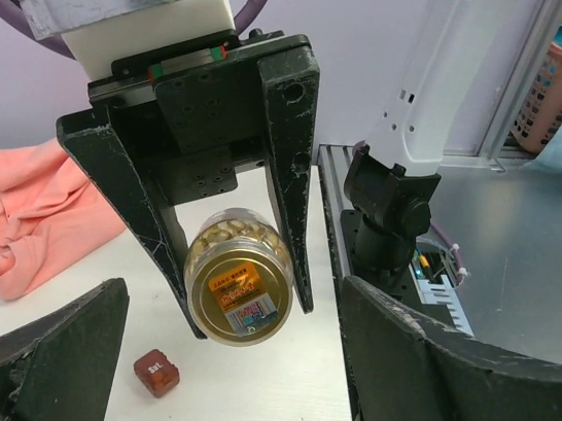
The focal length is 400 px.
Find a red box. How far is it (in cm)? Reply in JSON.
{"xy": [161, 377], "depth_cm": 35.9}
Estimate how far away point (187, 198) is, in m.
0.229
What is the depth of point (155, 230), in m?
0.177
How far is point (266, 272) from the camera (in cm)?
14.8
